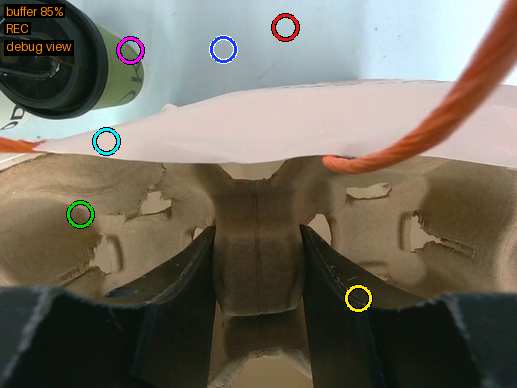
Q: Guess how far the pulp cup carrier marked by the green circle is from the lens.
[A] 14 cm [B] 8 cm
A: A
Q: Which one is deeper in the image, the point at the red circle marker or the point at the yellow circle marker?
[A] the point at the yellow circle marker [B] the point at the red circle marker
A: B
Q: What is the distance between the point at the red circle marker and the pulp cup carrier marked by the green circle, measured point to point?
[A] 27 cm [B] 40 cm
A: A
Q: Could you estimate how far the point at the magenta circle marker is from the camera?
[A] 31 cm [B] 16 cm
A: A
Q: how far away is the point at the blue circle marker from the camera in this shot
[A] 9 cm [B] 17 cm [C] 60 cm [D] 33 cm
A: D
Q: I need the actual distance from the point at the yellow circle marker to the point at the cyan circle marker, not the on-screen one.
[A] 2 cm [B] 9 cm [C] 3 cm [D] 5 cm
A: B
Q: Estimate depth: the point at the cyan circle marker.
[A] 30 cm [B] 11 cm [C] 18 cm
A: B
